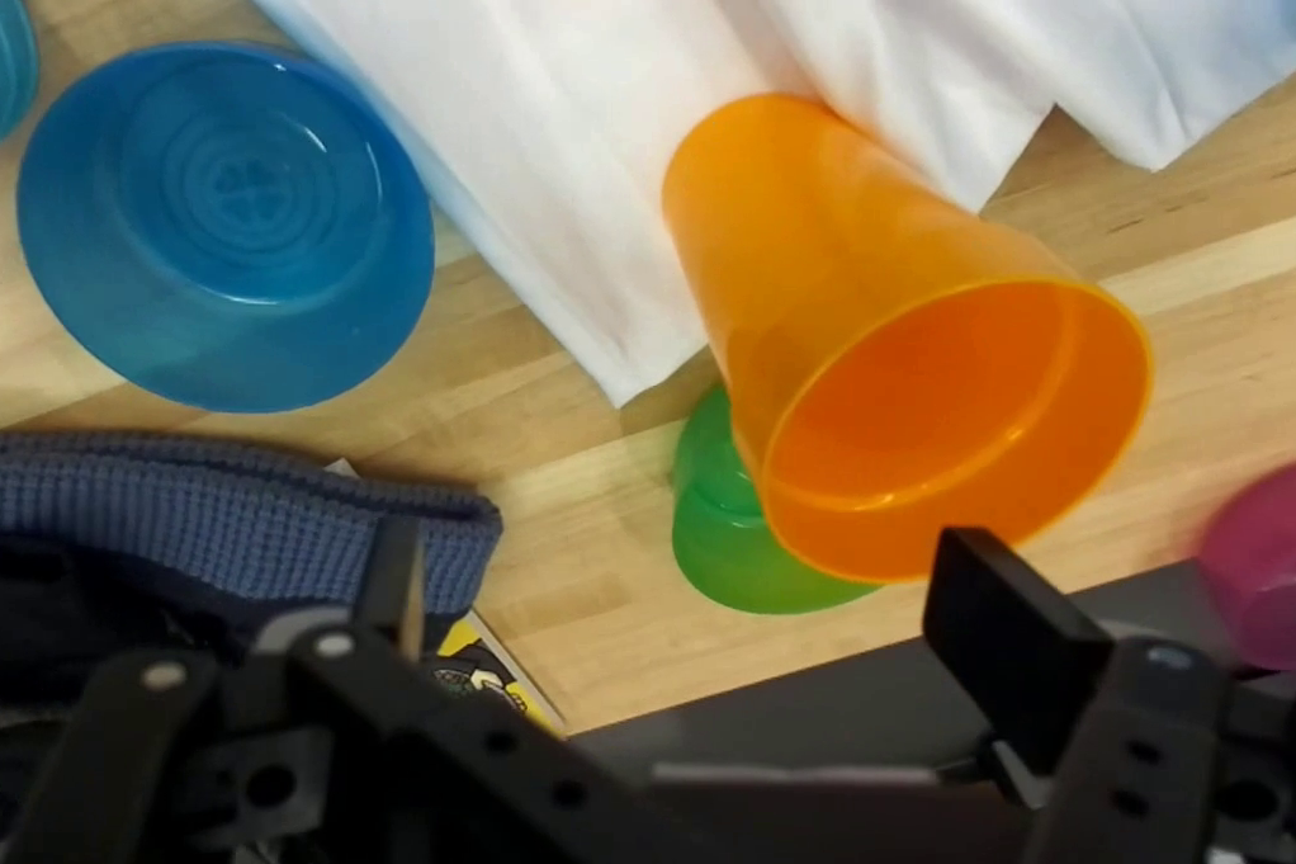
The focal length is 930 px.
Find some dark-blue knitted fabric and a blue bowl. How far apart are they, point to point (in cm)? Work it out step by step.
Dark-blue knitted fabric: pixel (204, 520), depth: about 35.1 cm
Blue bowl: pixel (218, 227), depth: about 31.4 cm
Gap across the image: about 10.3 cm
Depth gap = 35.1 - 31.4 = 3.7 cm
Total distance = sqrt(gap across the image^2 + depth gap^2) = sqrt(10.3^2 + 3.7^2) = 10.9 cm
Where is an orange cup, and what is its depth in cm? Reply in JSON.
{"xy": [827, 291], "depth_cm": 20.5}
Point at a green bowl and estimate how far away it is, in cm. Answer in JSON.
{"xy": [750, 547], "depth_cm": 41.4}
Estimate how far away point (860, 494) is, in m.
0.255
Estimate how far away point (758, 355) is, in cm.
21.4
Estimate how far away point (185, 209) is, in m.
0.309
